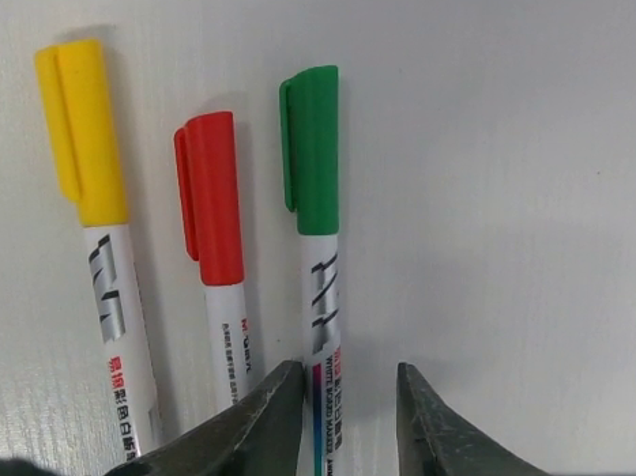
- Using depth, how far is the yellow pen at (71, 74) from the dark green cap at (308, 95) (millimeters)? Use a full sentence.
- The 3D distance between the yellow pen at (71, 74) and the dark green cap at (308, 95) comes to 52 mm.
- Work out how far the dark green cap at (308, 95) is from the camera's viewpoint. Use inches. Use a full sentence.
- From where the picture was taken, the dark green cap at (308, 95) is about 5.1 in away.
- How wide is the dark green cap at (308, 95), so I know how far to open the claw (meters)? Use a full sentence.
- The dark green cap at (308, 95) measures 0.014 m across.
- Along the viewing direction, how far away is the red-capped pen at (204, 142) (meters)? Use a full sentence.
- Measured from the camera, the red-capped pen at (204, 142) is 0.126 m away.
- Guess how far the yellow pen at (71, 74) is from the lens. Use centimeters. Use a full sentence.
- In camera coordinates, the yellow pen at (71, 74) has a depth of 11.5 cm.
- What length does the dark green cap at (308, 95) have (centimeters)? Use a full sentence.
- In the real world, the longest dimension of the dark green cap at (308, 95) is about 4.0 cm.
